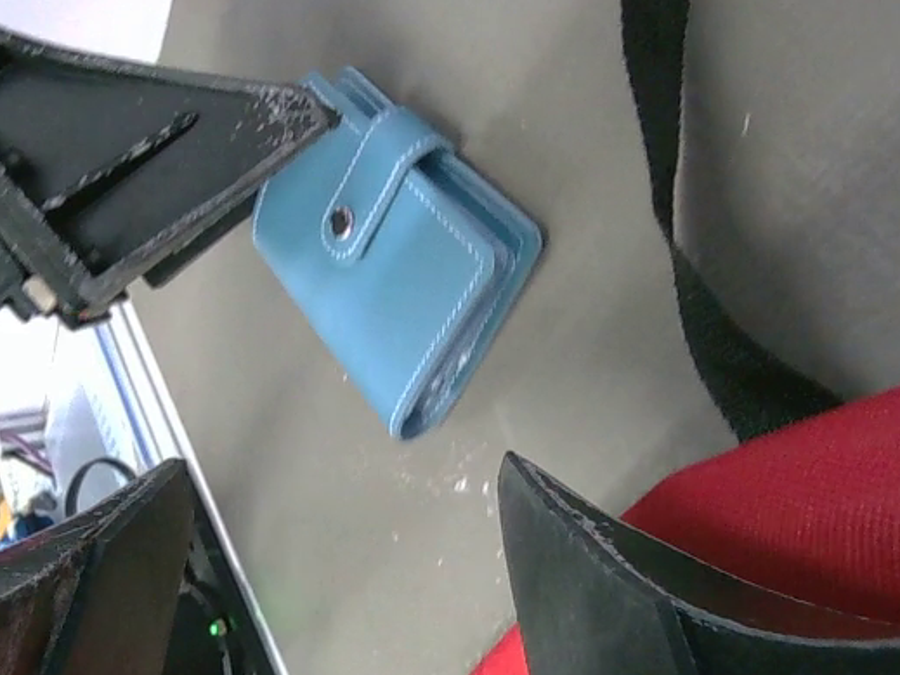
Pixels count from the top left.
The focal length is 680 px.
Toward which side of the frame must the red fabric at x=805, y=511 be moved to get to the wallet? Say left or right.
left
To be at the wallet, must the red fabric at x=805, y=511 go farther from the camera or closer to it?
farther
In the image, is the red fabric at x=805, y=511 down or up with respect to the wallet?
down
